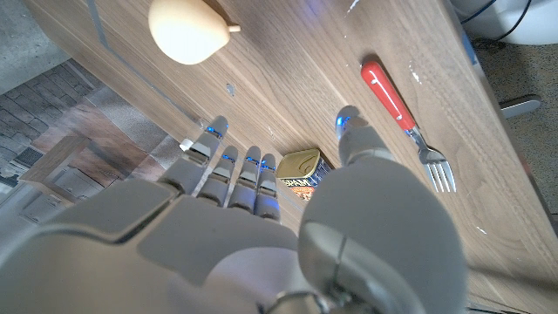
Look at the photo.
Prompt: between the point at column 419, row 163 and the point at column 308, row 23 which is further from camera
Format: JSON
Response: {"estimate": "point at column 419, row 163"}

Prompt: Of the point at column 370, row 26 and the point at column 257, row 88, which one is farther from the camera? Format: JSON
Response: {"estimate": "point at column 257, row 88"}

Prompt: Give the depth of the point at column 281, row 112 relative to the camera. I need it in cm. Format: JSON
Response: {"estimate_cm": 31.4}

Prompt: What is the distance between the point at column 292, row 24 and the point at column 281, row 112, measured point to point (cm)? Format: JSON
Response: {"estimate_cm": 12.5}

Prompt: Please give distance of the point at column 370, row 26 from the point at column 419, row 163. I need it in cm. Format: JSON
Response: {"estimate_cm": 18.0}

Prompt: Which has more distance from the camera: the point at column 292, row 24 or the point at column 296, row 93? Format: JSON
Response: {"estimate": "point at column 296, row 93"}

